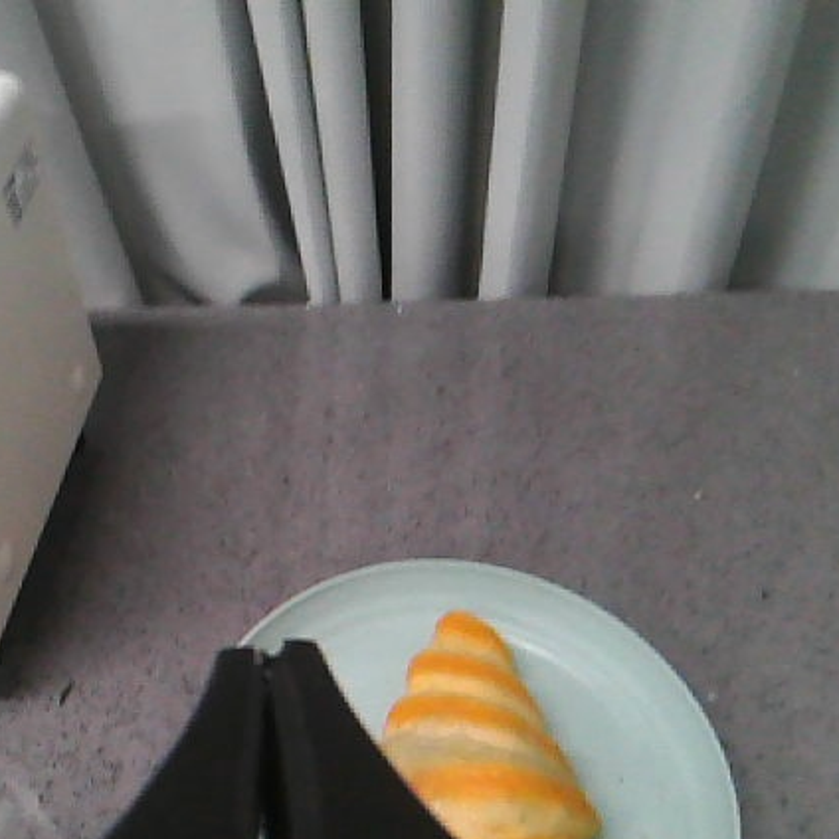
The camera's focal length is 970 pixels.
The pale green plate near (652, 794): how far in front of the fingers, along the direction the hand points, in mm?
204 mm
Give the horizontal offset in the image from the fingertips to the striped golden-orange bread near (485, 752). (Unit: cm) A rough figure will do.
Right 7 cm
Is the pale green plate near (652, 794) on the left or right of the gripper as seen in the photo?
Right
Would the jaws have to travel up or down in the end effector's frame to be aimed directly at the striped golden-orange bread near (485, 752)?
Down
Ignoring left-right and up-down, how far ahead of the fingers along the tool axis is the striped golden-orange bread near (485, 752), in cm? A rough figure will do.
18 cm
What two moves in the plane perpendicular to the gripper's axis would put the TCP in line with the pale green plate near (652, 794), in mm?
Right 144 mm, down 182 mm
